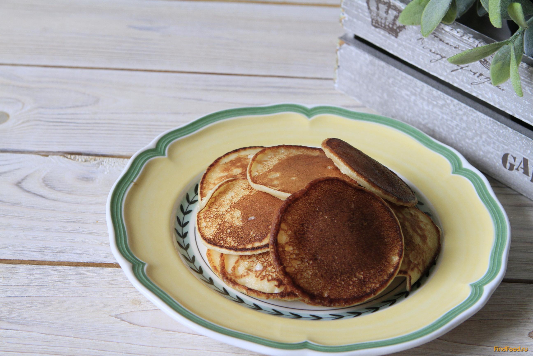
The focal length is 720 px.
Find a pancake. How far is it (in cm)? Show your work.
Position in the image: (336, 244)
Edge pixels: (273, 221), (399, 265)
Apparent span = √((399 − 273)² + (265 − 221)²) = 133 px
Physical span ≈ 8.4 cm
Distance = focal length × physical span ÷ apparent span = 720 × 8.4 ÷ 133 = 45.5 cm
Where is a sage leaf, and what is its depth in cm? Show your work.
Position in the image: (476, 53)
Edge pixels: (448, 61), (508, 42)
Apparent span = √((508 − 448)² + (61 − 42)²) = 63 px
Physical span ≈ 4.2 cm
Distance = focal length × physical span ÷ apparent span = 720 × 4.2 ÷ 63 = 48.0 cm
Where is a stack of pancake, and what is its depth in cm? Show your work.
Position in the image: (311, 223)
Edge pixels: (200, 209), (439, 243)
Apparent span = √((439 − 200)² + (243 − 209)²) = 241 px
Physical span ≈ 15.9 cm
Distance = focal length × physical span ÷ apparent span = 720 × 15.9 ÷ 241 = 47.5 cm
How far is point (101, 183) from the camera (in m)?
0.595
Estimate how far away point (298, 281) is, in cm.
44.3
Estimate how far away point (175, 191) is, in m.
0.544
